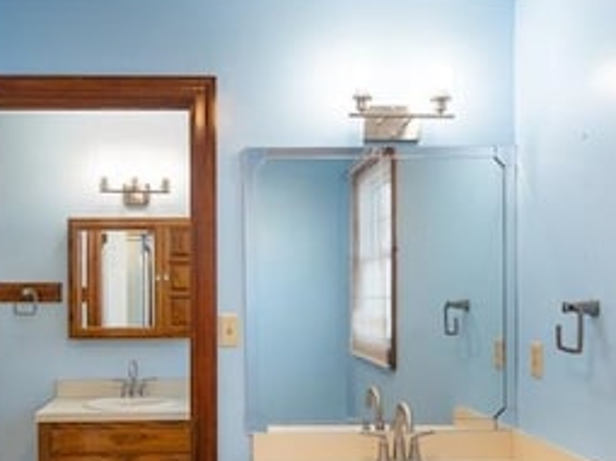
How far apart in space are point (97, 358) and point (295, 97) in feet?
6.52

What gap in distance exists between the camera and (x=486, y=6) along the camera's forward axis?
2.53 metres

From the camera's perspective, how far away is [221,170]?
7.62ft

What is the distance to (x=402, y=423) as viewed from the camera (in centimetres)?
224

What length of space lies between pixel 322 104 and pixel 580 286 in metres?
0.98

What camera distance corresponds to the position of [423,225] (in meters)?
2.47

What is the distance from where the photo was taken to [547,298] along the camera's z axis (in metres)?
2.24

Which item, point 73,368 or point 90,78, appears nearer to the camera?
point 90,78

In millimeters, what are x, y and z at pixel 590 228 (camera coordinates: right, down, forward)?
(735, 5, 2020)

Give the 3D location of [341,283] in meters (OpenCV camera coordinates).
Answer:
(0.10, 0.19, 2.40)

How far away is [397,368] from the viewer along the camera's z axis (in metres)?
2.39

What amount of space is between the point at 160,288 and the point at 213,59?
1671mm

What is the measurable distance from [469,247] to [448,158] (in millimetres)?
310

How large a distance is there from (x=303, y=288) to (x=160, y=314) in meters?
1.53

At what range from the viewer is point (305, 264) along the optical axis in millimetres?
2378

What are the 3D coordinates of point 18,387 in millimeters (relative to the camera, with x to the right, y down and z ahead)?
(-1571, 849, 3501)

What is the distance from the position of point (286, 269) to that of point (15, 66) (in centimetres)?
113

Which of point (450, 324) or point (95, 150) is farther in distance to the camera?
point (95, 150)

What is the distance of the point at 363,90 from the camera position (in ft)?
7.91

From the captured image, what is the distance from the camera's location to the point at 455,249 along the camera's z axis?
8.11ft
